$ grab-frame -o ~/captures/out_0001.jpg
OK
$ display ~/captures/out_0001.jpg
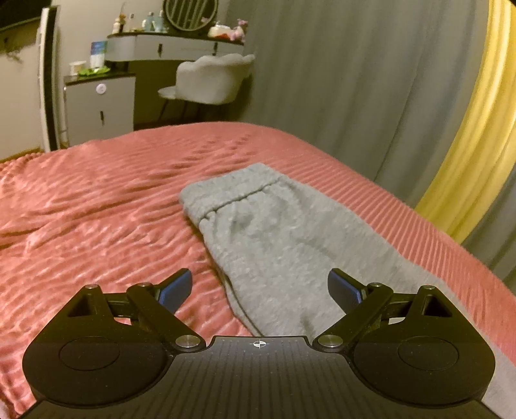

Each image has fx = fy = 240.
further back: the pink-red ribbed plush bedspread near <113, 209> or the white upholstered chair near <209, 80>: the white upholstered chair
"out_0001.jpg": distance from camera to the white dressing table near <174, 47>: 117 centimeters
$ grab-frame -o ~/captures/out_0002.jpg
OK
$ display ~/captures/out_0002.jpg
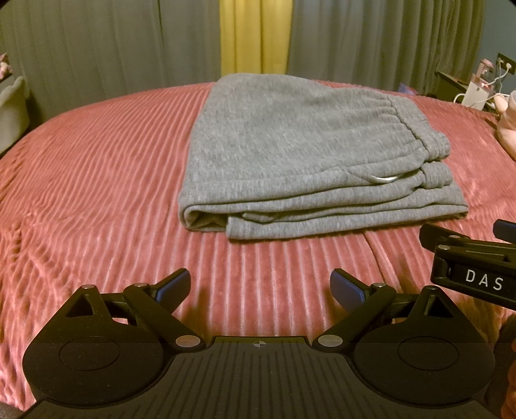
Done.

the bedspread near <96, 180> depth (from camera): 26 centimeters
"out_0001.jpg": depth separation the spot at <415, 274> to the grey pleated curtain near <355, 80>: 78 centimeters
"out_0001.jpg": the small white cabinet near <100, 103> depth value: 105 centimeters
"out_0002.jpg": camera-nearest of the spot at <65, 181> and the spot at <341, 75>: the spot at <65, 181>
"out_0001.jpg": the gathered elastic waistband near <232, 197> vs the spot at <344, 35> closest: the gathered elastic waistband near <232, 197>
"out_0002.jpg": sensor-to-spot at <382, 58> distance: 103 centimeters
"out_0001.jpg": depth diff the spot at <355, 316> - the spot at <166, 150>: -33 centimeters
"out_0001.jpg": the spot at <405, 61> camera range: 84 centimeters
